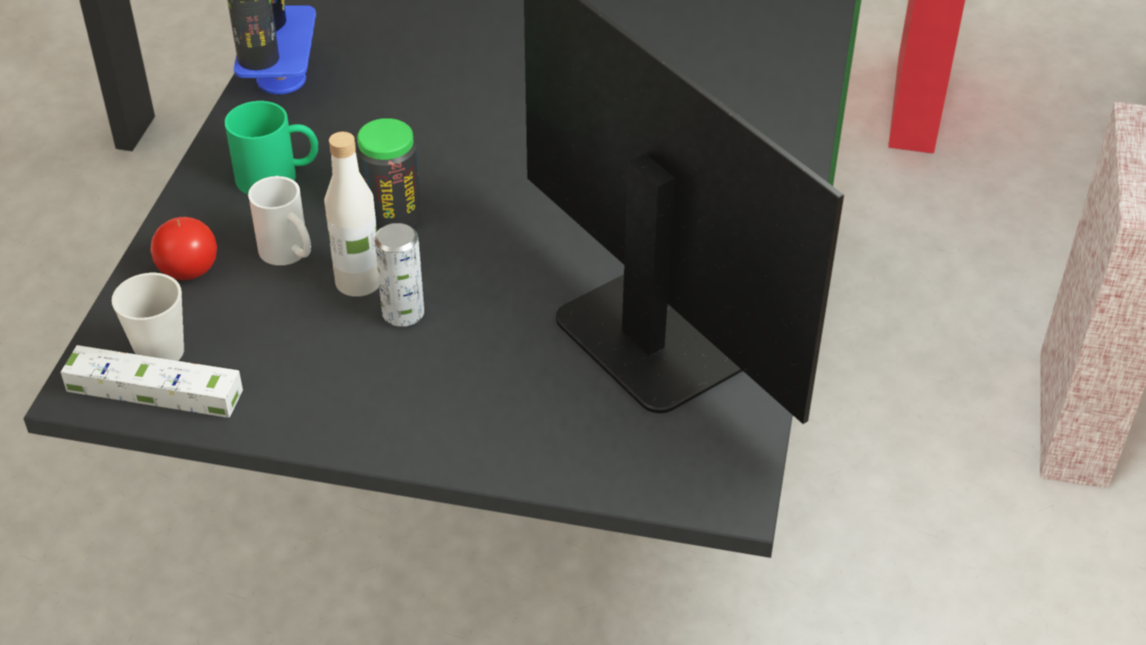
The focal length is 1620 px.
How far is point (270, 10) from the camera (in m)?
2.26
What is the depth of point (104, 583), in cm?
270.0
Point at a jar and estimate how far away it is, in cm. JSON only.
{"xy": [390, 171], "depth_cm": 208.7}
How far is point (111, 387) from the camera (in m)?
1.94
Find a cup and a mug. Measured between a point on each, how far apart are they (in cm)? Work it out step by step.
Cup: pixel (151, 315), depth ≈ 200.3 cm
Mug: pixel (263, 143), depth ≈ 216.2 cm
Gap in the image plane ≈ 25.5 cm
Depth gap = 216.2 - 200.3 = 15.9 cm
Straight-line distance = √(gap in the image plane² + depth gap²) = √(25.5² + 15.9²) = 30.1 cm
